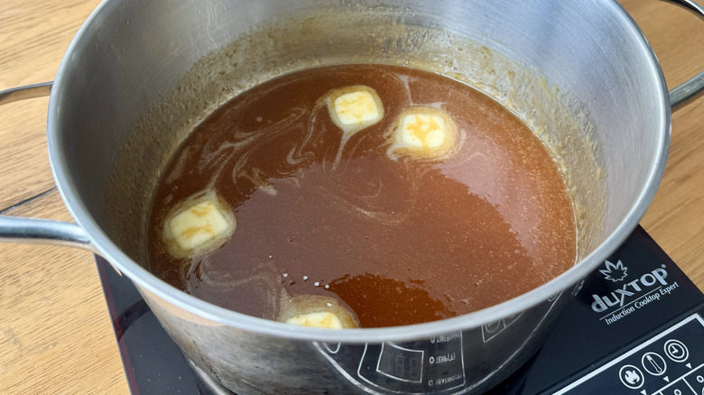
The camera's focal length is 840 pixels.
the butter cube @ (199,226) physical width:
3.2cm.
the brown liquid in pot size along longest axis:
19.2cm.
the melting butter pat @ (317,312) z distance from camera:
34.8cm.
